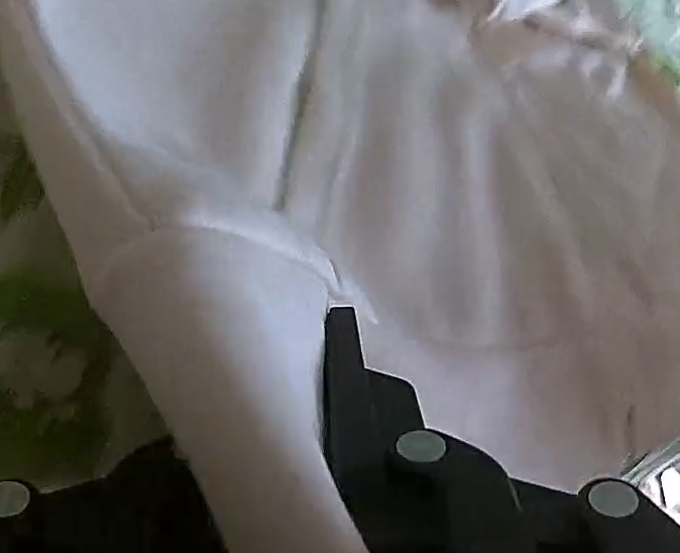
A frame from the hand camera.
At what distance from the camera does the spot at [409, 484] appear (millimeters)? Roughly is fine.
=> 86 millimeters
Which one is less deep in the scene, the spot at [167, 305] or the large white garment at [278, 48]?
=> the spot at [167, 305]
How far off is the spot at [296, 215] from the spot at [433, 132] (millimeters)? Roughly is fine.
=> 92 millimeters
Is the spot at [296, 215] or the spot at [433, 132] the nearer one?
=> the spot at [296, 215]
